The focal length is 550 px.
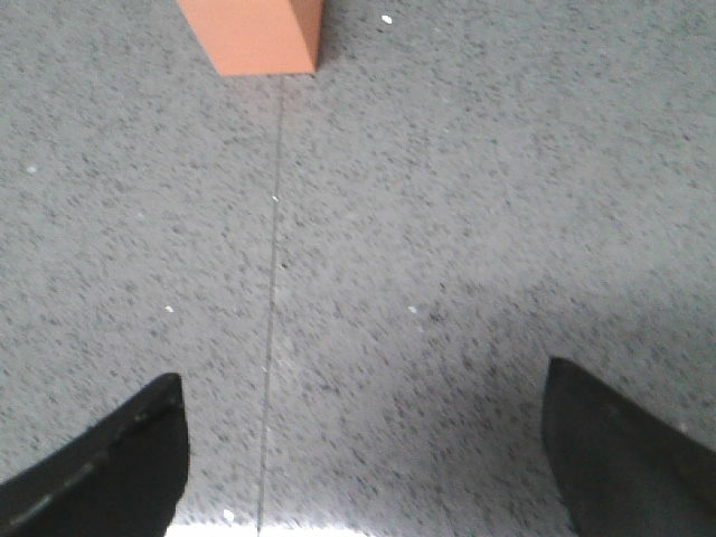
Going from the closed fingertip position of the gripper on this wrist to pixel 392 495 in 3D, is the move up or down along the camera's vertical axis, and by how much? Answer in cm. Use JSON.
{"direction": "down", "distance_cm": 7.6}

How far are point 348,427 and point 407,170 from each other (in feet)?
0.45

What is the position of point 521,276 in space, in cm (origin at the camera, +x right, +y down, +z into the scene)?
(8.3, 1.1, 27.3)

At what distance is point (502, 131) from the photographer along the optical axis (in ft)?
0.99

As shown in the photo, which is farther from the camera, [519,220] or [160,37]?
[160,37]

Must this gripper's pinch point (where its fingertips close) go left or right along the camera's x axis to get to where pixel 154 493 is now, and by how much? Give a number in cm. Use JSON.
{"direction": "left", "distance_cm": 3.8}

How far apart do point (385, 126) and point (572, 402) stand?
23.6 centimetres

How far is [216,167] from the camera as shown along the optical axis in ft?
1.05

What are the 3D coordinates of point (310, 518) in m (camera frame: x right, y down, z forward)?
(-0.020, 0.119, 0.250)

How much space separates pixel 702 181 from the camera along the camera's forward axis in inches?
10.87

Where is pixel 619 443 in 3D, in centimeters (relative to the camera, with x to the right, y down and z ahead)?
(4.0, 2.9, 8.5)

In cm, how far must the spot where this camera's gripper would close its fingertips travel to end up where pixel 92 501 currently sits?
5.6

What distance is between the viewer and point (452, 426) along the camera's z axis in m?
0.25

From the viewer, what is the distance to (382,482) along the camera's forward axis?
251 mm

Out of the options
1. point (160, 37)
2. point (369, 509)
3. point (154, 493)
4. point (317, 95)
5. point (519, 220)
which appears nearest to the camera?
point (154, 493)

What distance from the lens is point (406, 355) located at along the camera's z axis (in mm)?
268

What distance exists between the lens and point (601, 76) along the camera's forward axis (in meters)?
0.30

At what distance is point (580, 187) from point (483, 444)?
13.7 centimetres

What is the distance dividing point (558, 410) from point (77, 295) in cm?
27.5

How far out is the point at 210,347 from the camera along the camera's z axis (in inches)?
11.17

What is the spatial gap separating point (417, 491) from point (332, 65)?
240mm

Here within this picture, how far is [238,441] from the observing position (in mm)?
266

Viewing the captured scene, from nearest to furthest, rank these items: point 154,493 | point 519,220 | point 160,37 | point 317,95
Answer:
point 154,493 → point 519,220 → point 317,95 → point 160,37

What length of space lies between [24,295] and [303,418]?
17.5cm

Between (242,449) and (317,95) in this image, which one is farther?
(317,95)

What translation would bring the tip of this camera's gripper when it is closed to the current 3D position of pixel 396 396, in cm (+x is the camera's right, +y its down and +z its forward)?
(1.7, 3.5, 14.6)

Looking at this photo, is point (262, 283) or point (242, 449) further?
point (262, 283)
